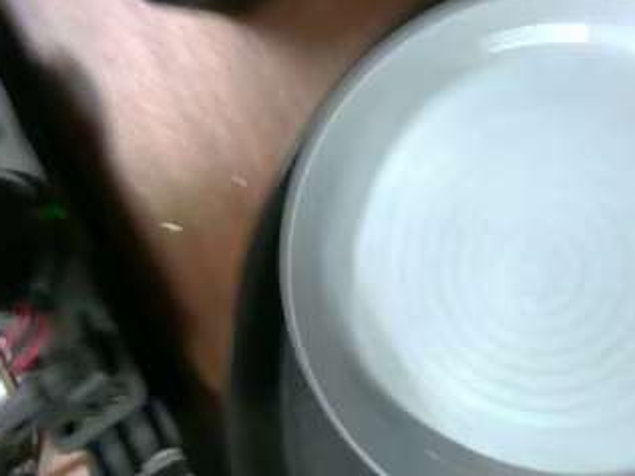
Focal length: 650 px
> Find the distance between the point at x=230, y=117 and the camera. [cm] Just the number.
29.6
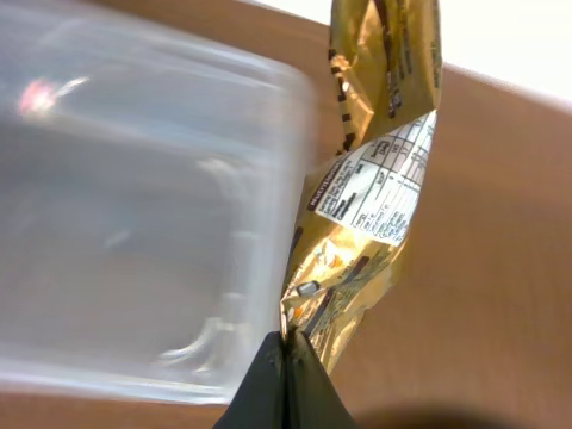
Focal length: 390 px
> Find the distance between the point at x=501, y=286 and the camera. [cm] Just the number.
33.8
